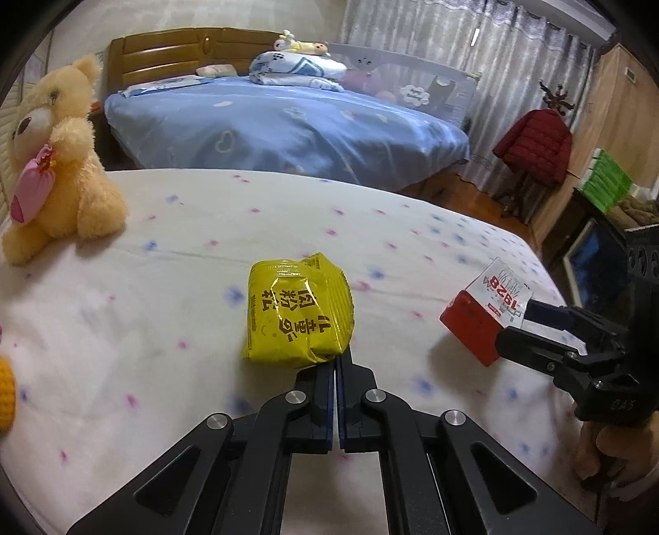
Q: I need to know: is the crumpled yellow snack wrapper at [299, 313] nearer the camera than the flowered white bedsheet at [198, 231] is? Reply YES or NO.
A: YES
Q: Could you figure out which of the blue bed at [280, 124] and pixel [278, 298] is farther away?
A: The blue bed at [280, 124] is deeper.
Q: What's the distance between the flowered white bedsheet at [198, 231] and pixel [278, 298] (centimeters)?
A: roughly 14.0 centimeters
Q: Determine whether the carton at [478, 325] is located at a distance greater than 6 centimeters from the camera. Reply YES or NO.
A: YES
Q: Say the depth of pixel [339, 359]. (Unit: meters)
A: The camera is 0.101 meters from pixel [339, 359].
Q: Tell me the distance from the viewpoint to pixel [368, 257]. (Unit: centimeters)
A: About 21.7 centimeters.
